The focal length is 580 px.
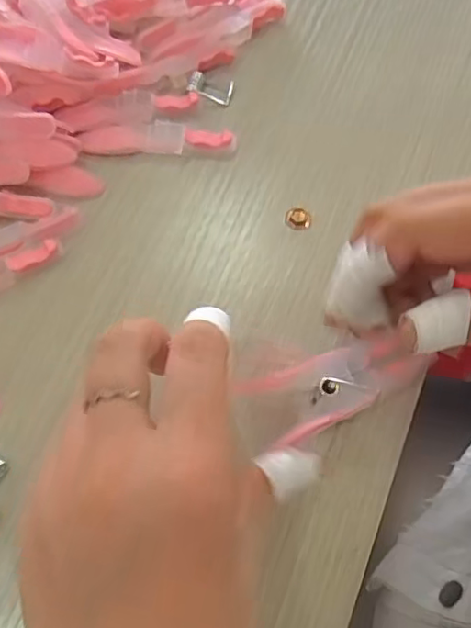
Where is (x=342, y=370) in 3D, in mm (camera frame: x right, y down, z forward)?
(40, 23, 223)

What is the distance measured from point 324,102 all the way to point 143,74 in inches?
3.66

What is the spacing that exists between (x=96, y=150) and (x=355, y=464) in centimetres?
19.5

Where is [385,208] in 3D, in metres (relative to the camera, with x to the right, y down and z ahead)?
(0.053, -0.036, 0.212)

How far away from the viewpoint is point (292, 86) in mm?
315

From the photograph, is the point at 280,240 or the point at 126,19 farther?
the point at 126,19

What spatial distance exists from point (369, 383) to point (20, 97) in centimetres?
21.4

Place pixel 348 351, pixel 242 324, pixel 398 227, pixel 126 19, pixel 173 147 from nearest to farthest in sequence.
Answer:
1. pixel 398 227
2. pixel 348 351
3. pixel 242 324
4. pixel 173 147
5. pixel 126 19

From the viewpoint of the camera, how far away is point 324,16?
0.339 metres

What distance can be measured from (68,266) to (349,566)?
0.577 feet

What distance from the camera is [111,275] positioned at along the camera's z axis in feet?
0.880

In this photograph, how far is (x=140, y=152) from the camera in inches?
11.60

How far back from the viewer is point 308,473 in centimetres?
20.7

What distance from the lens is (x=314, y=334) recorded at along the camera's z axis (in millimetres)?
254

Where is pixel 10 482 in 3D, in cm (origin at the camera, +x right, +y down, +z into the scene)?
(-9.1, 6.9, 22.6)

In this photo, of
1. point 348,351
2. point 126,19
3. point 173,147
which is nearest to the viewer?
point 348,351

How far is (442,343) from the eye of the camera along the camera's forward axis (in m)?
0.204

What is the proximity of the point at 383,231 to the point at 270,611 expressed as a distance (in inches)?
5.58

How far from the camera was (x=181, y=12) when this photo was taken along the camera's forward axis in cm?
31.9

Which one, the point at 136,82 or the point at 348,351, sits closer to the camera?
the point at 348,351

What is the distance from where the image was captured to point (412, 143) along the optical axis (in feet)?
0.982

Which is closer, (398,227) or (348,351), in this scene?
(398,227)

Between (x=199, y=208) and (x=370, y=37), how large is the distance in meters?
0.143
